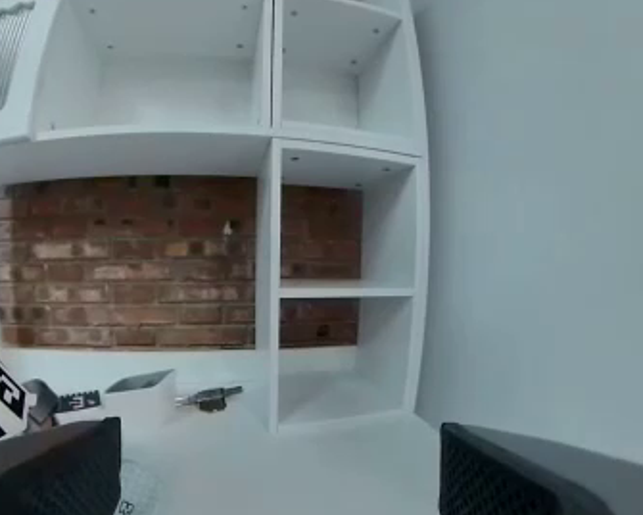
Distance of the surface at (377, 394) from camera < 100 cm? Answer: Yes.
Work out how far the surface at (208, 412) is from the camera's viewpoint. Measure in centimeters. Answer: ~49.7 cm.
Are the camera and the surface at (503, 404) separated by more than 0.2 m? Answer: Yes.
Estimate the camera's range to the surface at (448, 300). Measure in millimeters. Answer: ~621 mm.
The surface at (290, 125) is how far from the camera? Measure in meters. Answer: ~0.468 m.
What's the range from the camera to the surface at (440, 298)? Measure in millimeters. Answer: ~643 mm.
